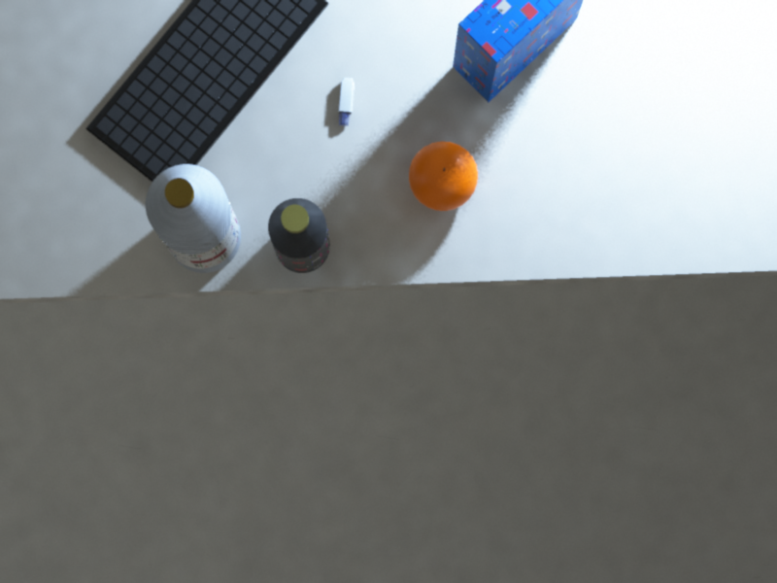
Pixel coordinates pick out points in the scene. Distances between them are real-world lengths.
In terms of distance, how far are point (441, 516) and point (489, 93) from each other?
3.178ft

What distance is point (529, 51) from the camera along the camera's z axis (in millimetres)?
2495

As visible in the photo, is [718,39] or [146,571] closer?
[718,39]

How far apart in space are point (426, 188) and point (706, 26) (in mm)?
404

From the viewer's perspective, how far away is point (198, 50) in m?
2.57

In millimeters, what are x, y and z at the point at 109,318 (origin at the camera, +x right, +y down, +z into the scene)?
(-435, 42, 3345)

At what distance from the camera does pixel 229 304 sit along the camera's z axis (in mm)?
3347

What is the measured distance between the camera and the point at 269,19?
2.57 metres

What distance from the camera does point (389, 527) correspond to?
330.5 centimetres

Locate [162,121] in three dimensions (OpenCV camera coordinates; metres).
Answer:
(-0.269, -0.202, 2.556)

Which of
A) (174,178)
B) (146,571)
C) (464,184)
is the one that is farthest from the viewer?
(146,571)

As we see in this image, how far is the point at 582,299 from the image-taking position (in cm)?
334.9

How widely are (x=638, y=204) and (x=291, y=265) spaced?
422 millimetres

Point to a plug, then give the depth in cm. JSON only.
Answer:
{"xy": [346, 100], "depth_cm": 256.2}

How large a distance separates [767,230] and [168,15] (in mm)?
764

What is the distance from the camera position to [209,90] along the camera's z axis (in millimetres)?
2561

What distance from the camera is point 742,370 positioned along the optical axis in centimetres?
333.5
